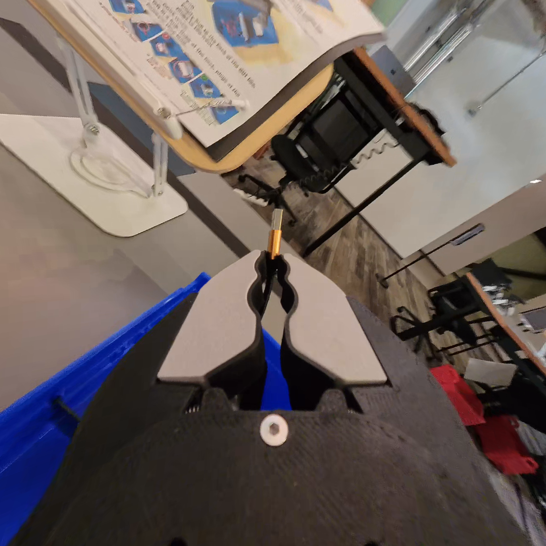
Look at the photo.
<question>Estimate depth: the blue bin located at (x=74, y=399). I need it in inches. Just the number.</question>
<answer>6.7</answer>
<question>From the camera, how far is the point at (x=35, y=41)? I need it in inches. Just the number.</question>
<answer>17.0</answer>
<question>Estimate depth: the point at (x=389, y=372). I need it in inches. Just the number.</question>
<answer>2.6</answer>
